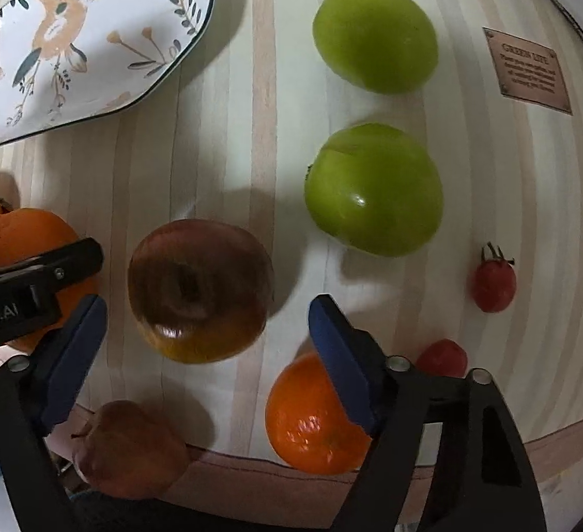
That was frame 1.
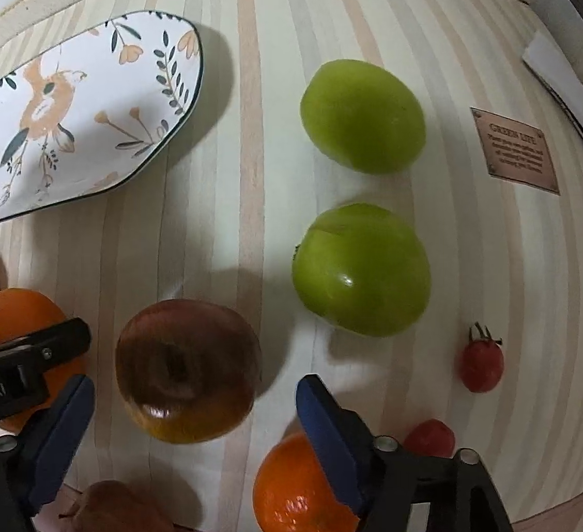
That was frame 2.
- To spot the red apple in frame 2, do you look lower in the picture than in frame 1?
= yes
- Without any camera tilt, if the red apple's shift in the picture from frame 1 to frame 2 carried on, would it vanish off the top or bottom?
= bottom
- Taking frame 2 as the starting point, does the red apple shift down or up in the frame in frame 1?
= up
